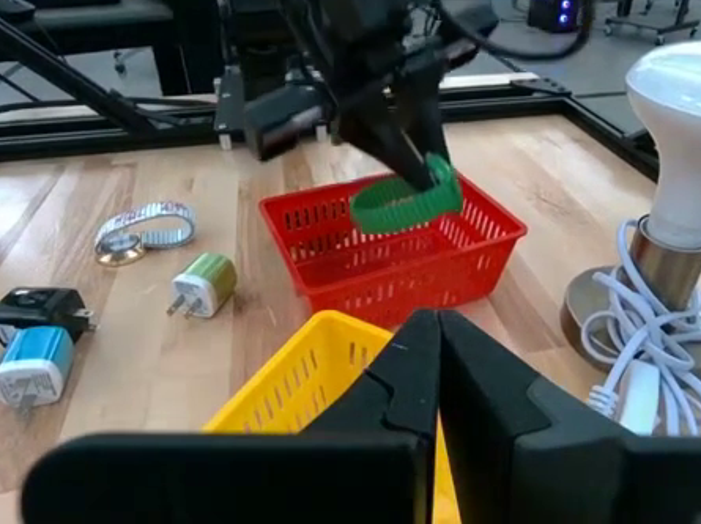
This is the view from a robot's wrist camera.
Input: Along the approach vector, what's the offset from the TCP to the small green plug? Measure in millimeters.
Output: 204
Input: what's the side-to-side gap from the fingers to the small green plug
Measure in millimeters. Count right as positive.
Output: -128
